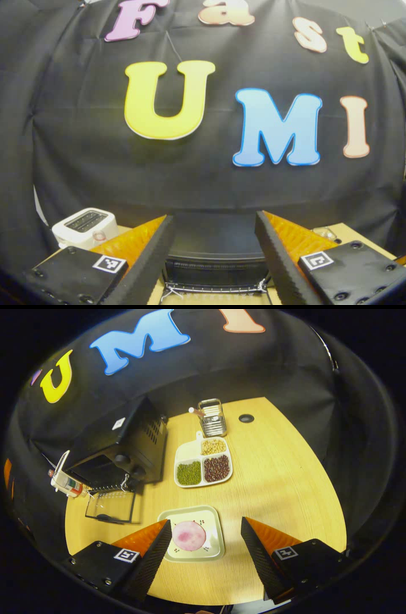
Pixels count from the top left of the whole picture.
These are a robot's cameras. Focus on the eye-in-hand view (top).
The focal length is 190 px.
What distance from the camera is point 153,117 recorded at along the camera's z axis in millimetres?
631

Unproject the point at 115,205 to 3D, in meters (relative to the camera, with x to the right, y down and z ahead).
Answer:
(-0.366, 0.257, 0.682)

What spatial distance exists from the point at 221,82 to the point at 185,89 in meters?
0.136

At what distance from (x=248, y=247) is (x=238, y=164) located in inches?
13.73

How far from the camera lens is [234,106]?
2.052 feet

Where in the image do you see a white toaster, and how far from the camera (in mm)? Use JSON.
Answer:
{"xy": [84, 226], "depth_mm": 427}

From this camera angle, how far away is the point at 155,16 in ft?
1.984

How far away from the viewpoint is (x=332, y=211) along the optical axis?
657 mm

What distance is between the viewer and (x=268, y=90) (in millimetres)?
617

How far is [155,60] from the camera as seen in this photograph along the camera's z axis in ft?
2.054

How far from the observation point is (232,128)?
24.90 inches

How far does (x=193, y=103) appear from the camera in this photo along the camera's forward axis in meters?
0.621

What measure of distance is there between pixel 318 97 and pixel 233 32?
46.2 cm

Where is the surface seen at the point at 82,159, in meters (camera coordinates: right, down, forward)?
(-0.507, 0.047, 0.650)

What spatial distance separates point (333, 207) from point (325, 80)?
2.127 feet
